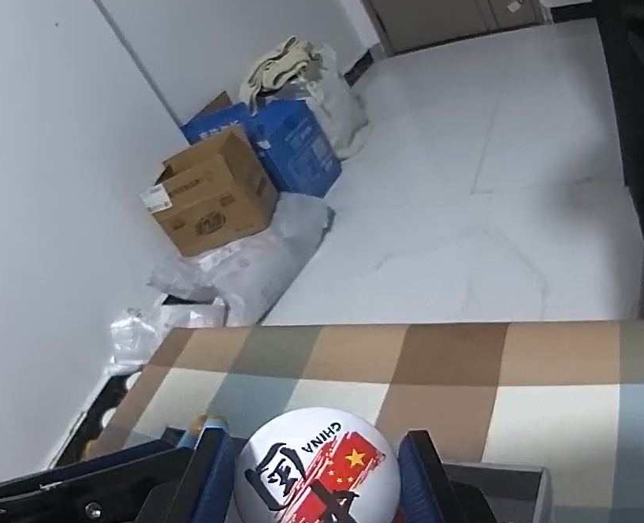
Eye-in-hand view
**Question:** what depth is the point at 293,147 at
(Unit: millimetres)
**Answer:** 1328 mm

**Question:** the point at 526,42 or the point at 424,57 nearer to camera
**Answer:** the point at 526,42

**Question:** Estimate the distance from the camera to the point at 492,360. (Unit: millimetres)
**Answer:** 244 mm

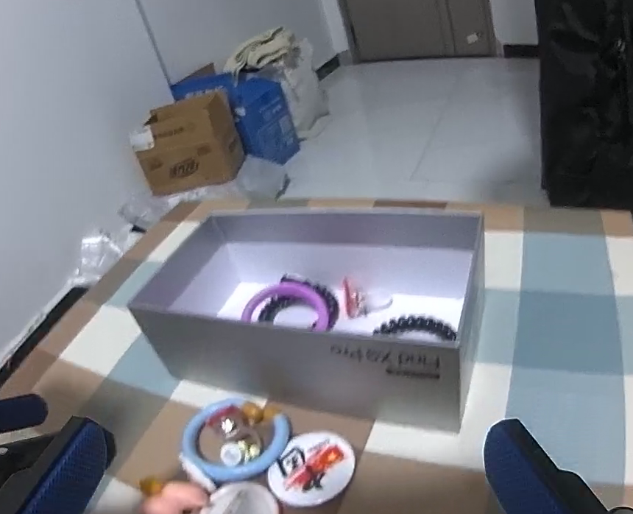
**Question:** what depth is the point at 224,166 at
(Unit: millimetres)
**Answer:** 1204 mm

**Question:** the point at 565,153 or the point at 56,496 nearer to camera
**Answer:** the point at 56,496

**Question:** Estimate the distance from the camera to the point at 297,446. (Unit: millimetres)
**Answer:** 207 mm

